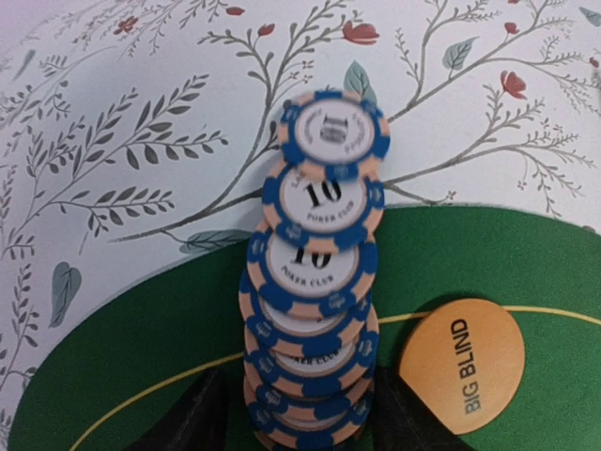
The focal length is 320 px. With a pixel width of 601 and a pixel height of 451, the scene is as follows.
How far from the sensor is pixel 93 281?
4.37 inches

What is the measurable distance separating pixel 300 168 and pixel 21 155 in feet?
0.517

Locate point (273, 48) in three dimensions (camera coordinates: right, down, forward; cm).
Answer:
(-1.0, -7.5, 12.5)

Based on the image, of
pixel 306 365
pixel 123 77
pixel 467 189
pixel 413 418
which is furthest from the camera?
pixel 123 77

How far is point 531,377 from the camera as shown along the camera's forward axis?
0.088m

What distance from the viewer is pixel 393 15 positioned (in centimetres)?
12.4

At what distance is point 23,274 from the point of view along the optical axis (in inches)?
4.51

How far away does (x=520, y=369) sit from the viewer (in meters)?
0.087

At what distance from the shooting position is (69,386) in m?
0.101

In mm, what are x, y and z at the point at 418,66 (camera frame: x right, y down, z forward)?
(51, -65, 118)

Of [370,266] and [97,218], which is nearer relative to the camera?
[370,266]

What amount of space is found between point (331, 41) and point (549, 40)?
0.125 metres

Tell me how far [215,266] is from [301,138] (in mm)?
52

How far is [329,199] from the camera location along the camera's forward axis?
99mm

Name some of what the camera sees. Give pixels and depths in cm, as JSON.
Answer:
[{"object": "orange disc", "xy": [462, 365], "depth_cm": 9.0}]

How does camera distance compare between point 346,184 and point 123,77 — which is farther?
point 123,77

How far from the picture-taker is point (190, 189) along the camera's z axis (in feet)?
0.376

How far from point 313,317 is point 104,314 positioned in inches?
3.27
